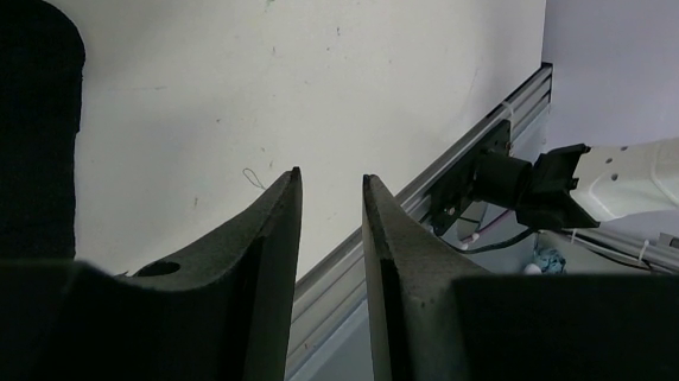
Operator: Relative to my gripper, is the dark sock fabric located at x=27, y=51 on the left or the right?
1) left
2) right
Robot: 1
Operator: How far ahead of the fingertips is the dark sock fabric located at x=27, y=51, measured along the gripper's pointing direction?
1) 44.5 cm
2) 5.5 cm
3) 22.2 cm
4) 11.1 cm
Robot: 2
